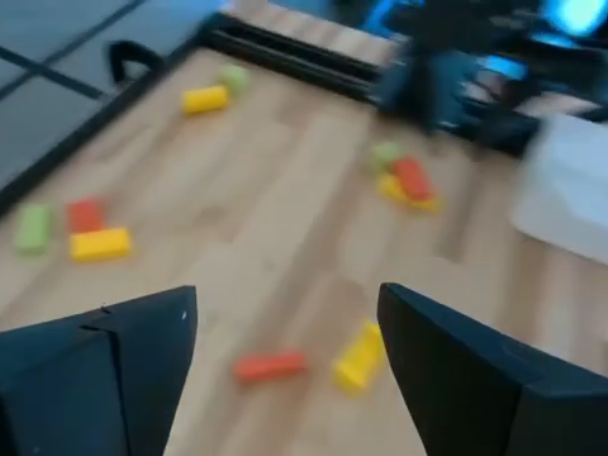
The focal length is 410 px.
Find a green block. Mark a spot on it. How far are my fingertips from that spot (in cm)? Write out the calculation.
Where the fingertips would meet: pixel (289, 304), depth ≈ 11.0 cm
Green block: pixel (34, 227), depth ≈ 45.6 cm
Forward = object depth - fingertip depth = 45.6 - 11.0 = 34.6 cm
Right of the fingertips ≈ -25.2 cm
Down from the fingertips ≈ -2.5 cm
Total distance = sqrt(forward^2 + right^2 + down^2) = sqrt(34.6^2 + (-25.2)^2 + (-2.5)^2) = 42.9 cm
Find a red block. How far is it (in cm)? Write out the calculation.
Position in the image: (85, 214)
Opposite edges: (69, 217), (101, 213)
Span in pixels = sqrt((101 - 69)^2 + (217 - 213)^2) = 32 px
Physical span ≈ 3.6 cm
Depth = focal length * physical span / span in pixels = 410 * 3.6 / 32 = 46.1 cm
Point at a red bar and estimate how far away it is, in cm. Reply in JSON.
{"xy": [408, 171], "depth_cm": 50.4}
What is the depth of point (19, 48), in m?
2.17
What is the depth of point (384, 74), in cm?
63.2
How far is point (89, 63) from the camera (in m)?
2.11
